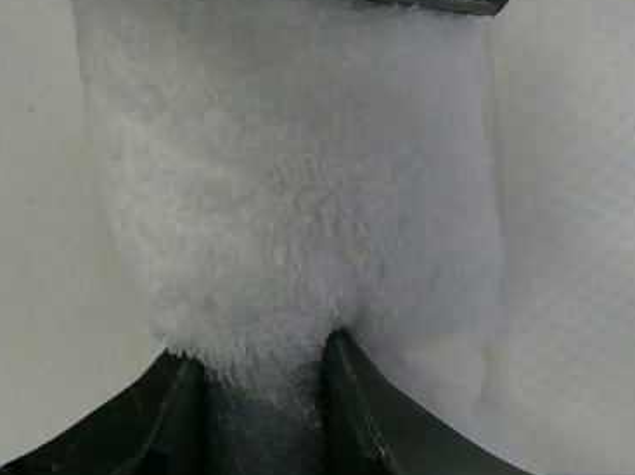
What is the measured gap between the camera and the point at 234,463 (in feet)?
0.396

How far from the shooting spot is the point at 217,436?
121mm

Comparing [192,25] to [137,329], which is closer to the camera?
[192,25]

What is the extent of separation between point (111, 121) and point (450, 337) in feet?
0.291

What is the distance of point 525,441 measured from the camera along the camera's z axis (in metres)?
0.193

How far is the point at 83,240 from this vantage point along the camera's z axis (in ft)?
0.768

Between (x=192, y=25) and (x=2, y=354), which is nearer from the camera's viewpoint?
(x=192, y=25)

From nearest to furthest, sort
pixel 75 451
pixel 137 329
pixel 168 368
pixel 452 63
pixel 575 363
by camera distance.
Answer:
pixel 75 451, pixel 168 368, pixel 452 63, pixel 575 363, pixel 137 329

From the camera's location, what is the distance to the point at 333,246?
12.8 cm

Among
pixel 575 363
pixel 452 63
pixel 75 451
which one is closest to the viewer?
pixel 75 451

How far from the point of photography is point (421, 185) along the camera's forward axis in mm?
141

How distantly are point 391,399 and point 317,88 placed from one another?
5.8 cm

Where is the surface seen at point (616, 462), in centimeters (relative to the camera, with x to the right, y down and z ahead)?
(8.1, 6.1, 18.6)

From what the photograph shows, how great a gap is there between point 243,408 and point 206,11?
0.232 feet

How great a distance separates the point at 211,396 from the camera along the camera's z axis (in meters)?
0.120

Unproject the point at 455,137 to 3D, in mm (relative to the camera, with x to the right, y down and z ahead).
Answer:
(29, -21, 147)

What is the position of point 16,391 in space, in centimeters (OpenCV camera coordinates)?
(-11.7, 6.0, 25.4)

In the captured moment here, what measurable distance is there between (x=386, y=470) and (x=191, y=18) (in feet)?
0.281

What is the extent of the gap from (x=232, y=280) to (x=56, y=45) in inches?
5.77

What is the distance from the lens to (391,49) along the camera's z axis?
0.131m

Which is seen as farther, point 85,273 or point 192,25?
point 85,273

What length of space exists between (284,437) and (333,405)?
0.060 feet

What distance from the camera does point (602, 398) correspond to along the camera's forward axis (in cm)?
18.5
